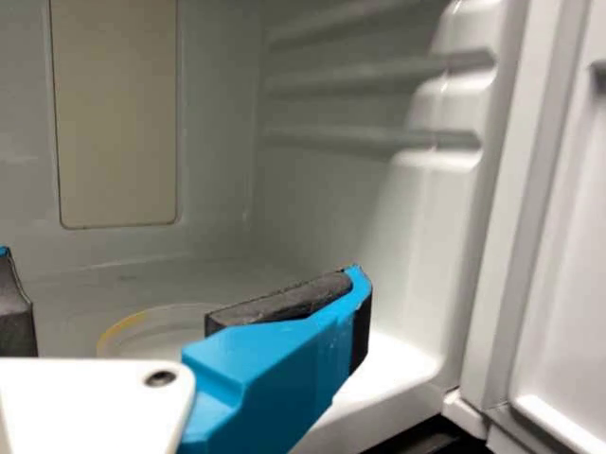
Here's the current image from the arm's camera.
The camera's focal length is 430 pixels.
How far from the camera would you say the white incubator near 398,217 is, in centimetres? 31.7cm
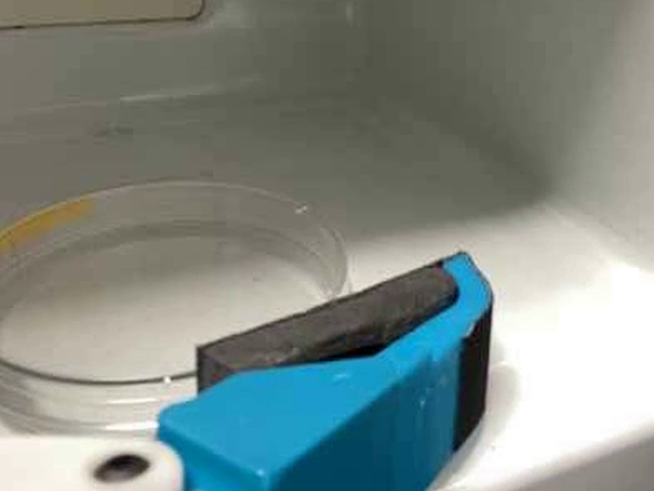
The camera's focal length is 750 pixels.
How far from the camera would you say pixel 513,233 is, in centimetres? 25.6cm
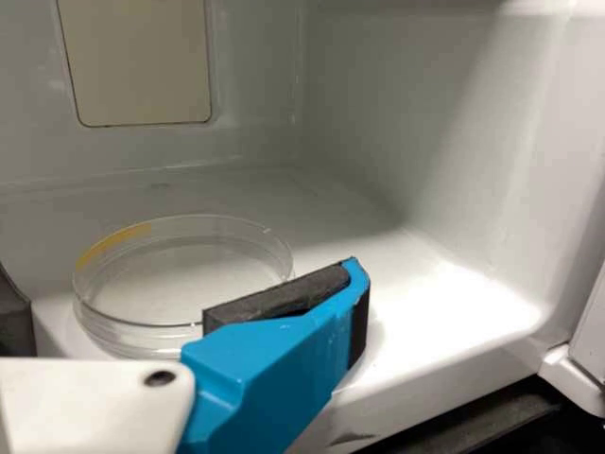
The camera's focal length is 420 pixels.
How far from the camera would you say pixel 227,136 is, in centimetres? 37.4cm
